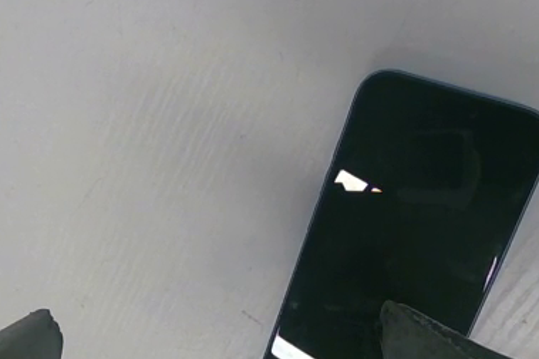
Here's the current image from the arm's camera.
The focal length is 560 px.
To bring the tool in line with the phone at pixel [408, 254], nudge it right.
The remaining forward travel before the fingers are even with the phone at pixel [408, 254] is 5 centimetres.
